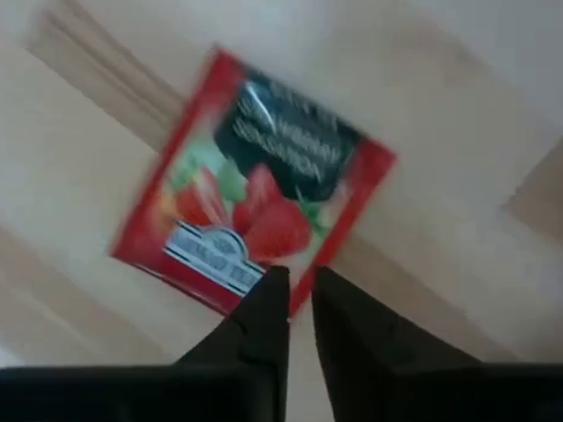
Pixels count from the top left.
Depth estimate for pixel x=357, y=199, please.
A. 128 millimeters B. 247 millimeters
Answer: A
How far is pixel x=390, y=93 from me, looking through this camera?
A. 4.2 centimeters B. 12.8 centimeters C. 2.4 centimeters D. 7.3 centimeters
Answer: B
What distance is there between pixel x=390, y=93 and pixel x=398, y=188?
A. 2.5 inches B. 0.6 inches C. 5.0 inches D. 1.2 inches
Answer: D
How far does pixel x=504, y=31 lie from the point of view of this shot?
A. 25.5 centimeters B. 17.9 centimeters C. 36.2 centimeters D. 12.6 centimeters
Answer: D
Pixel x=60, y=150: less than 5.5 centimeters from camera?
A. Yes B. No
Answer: B
